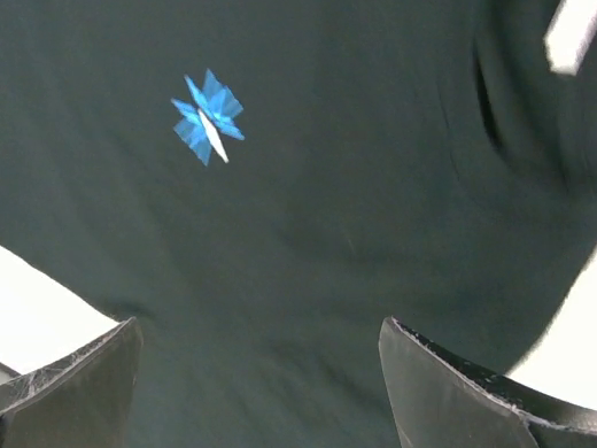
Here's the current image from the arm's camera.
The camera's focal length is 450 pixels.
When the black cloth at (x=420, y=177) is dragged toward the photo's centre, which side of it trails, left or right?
Right
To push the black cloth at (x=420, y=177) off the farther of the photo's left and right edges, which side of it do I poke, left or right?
Right
